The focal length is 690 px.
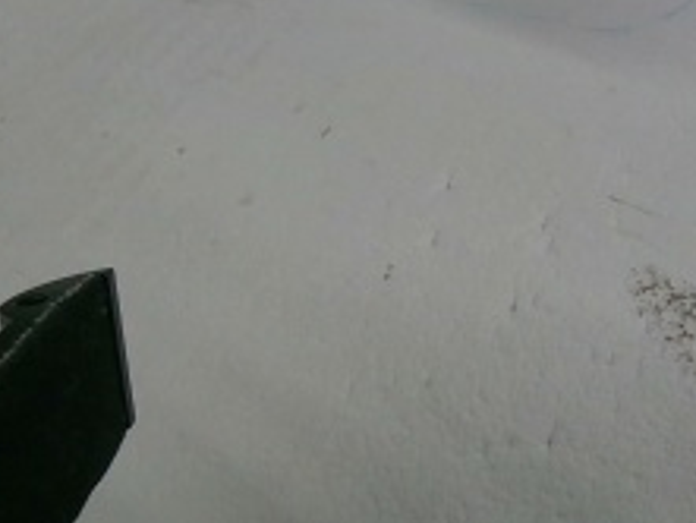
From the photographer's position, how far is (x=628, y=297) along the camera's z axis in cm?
16.0

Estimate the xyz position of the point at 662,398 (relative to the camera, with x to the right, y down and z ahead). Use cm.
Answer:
(6.8, 3.0, 14.4)

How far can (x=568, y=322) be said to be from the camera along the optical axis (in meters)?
0.158

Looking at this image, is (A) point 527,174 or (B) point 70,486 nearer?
(B) point 70,486

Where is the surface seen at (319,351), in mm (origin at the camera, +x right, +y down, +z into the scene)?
(-6, 21, 163)

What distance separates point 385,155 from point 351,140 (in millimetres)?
12

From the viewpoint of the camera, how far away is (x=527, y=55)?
21.5cm

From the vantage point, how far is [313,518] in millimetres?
140

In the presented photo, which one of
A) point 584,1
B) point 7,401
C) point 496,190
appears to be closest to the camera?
point 7,401

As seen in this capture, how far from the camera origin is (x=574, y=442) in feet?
0.464

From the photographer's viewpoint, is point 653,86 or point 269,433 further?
point 653,86

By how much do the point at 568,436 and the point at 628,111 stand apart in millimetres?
102

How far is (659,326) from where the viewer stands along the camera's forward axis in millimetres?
154

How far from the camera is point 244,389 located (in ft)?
0.525

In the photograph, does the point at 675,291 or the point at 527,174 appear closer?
the point at 675,291

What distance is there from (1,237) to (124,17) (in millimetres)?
103

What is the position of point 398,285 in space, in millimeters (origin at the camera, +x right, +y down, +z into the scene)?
(13, 6, 171)

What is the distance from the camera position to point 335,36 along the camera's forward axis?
23.4cm

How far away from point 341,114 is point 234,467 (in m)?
0.110

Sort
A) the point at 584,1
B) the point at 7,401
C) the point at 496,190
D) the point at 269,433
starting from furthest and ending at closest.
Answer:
1. the point at 584,1
2. the point at 496,190
3. the point at 269,433
4. the point at 7,401

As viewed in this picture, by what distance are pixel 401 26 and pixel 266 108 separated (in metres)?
0.057

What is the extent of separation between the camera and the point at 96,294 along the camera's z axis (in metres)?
0.088

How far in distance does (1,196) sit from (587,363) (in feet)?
0.566
